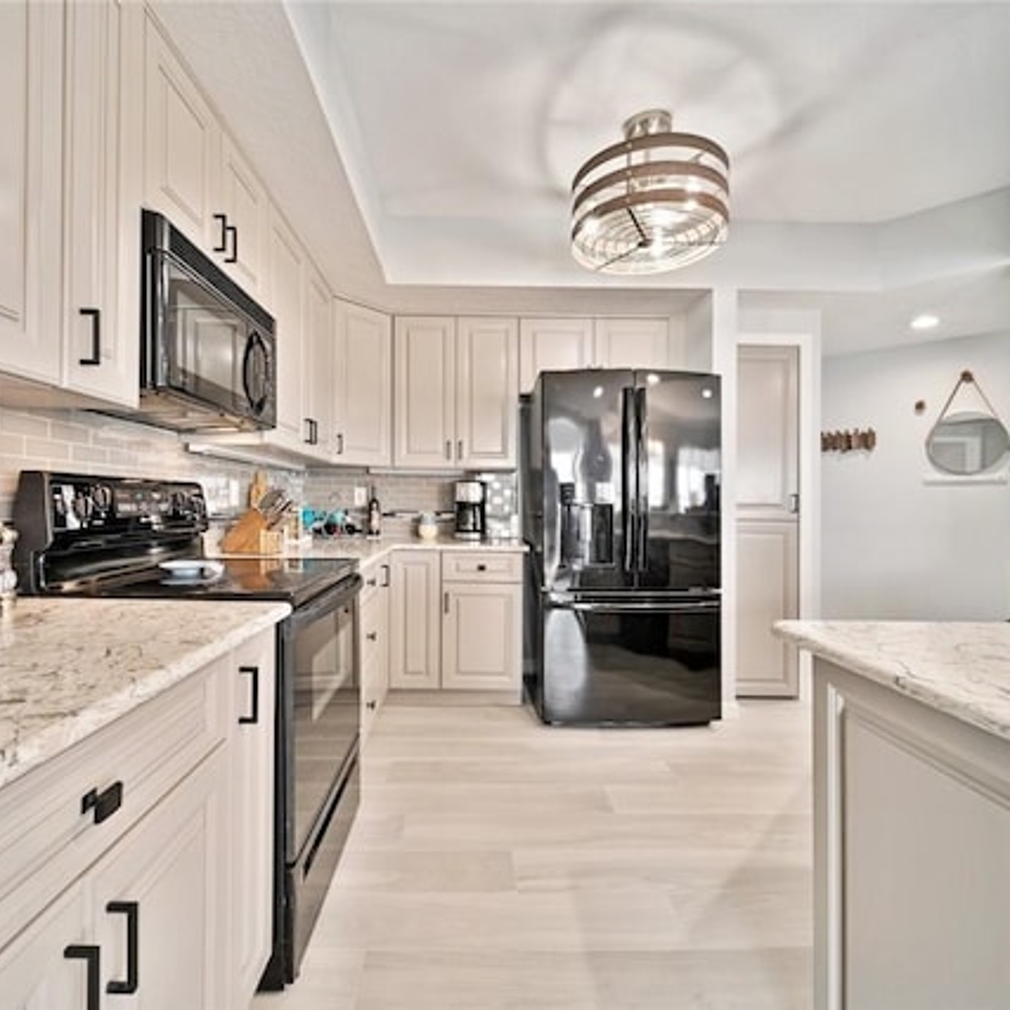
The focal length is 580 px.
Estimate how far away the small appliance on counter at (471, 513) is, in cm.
364.8
